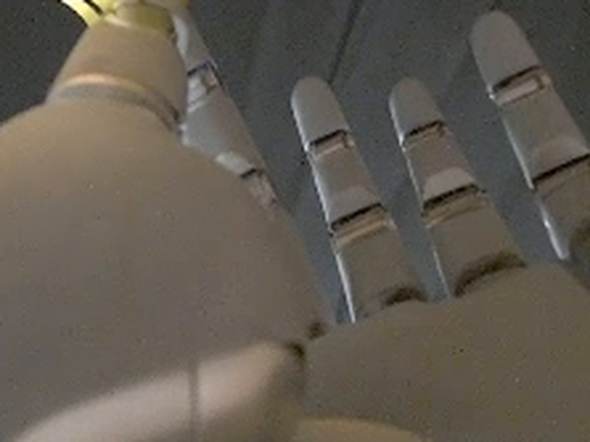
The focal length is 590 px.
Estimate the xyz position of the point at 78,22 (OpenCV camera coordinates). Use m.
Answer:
(-0.244, -0.208, 0.655)

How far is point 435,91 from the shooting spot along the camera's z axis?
0.51m

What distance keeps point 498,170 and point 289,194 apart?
0.705 feet

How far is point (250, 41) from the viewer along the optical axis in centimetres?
56.7

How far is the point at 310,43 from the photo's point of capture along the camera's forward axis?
538 millimetres

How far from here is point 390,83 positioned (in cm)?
52.2

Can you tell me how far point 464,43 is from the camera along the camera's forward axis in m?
0.48

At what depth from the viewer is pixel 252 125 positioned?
0.60 metres

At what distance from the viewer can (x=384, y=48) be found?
51.0 centimetres

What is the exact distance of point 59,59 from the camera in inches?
27.24

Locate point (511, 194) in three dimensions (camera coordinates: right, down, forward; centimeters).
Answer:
(19.3, -2.3, 51.7)

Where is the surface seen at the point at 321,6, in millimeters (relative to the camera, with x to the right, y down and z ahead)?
(24, -180, 519)

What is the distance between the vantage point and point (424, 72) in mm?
504
